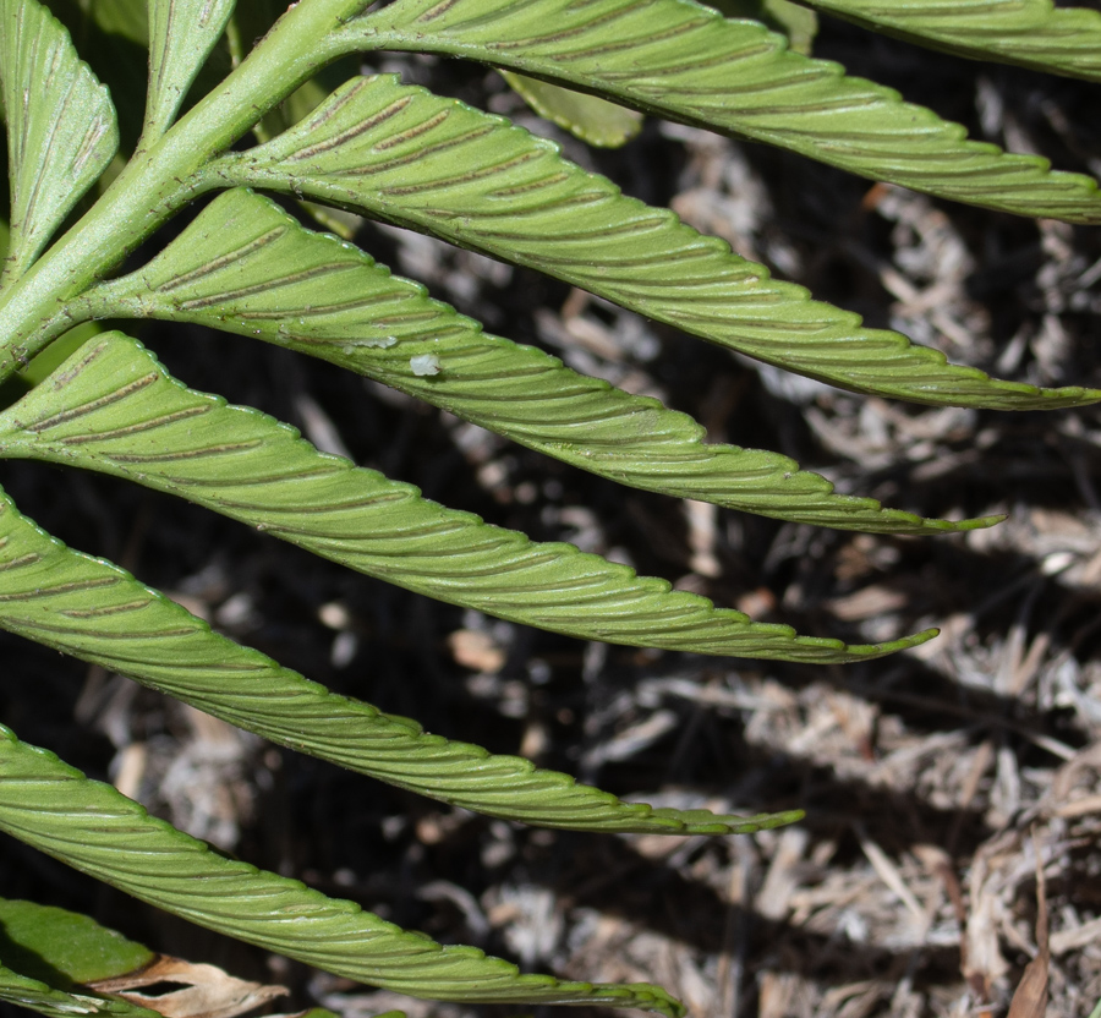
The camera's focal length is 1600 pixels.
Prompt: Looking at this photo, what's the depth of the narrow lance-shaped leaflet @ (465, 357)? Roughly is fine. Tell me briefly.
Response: Looks like 14 cm.

